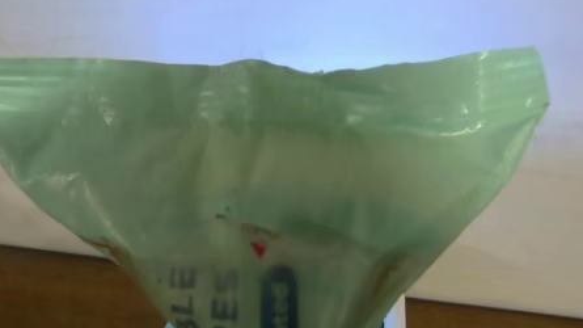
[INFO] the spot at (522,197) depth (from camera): 19 centimetres.
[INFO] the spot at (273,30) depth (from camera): 16 centimetres.
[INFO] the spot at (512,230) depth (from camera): 20 centimetres.
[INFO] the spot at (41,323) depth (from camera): 28 centimetres.
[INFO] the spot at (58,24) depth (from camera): 18 centimetres.
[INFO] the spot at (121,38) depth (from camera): 18 centimetres.
